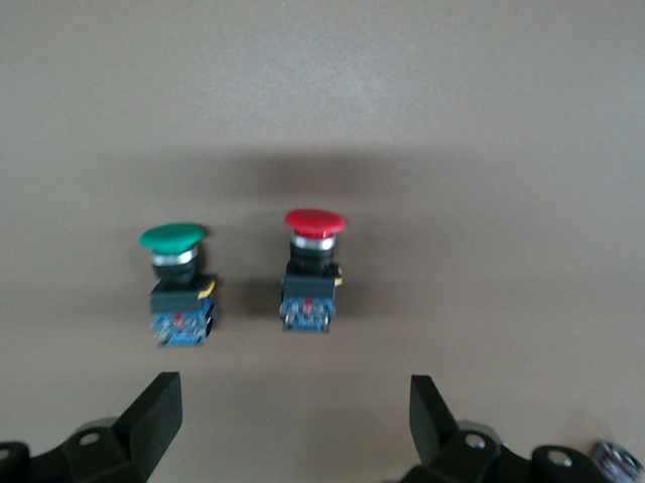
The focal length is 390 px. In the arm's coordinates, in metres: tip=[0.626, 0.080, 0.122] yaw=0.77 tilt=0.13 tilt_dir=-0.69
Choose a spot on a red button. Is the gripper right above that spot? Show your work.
Red button: pixel (314, 267)
Where the gripper would land: (304, 299)
Gap right in the picture ~ 0.007 m
Gap up in the picture ~ 0.021 m
Picture right, in the arm's axes = (cos(yaw), sin(yaw)) = (cos(0.77), sin(0.77)) = (0.718, 0.696)
Picture up, in the arm's axes = (-sin(yaw), cos(yaw)) = (-0.696, 0.718)
Move = gap right * picture right + gap up * picture up = 0.007 * (0.718, 0.696) + 0.021 * (-0.696, 0.718) = (-0.010, 0.020) m
New position = tip + move = (0.626, 0.080) + (-0.010, 0.020) = (0.616, 0.100) m
Distance to move = sqrt((-0.010)**2 + 0.020**2) = 0.022 m
Lined up (within 0.02 m)? 0.022 >= 0.02, so no
